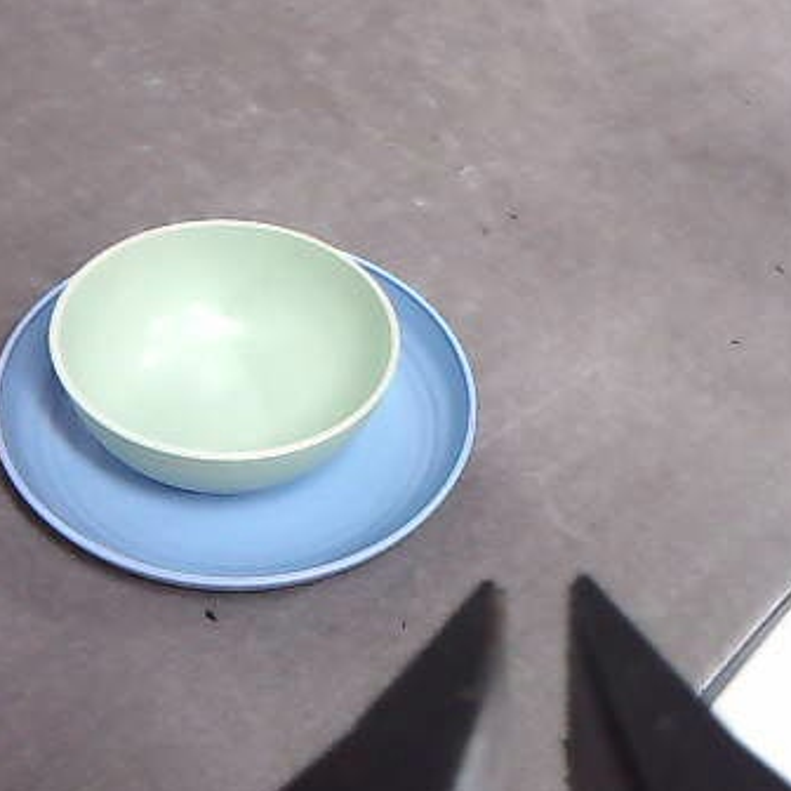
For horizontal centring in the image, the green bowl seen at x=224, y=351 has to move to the right.
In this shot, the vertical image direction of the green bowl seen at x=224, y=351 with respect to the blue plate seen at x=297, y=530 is up.
